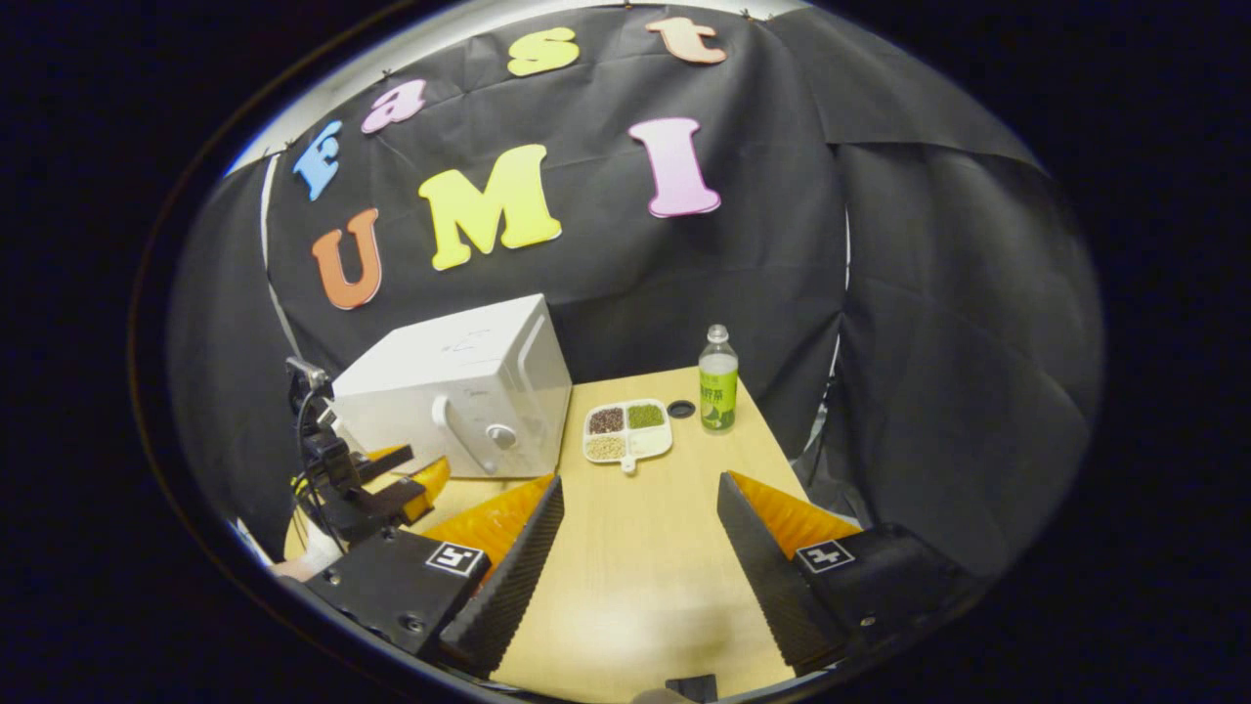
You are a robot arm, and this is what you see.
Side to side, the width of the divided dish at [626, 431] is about 16.5 centimetres.
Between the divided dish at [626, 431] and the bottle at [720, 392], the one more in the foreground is the bottle.
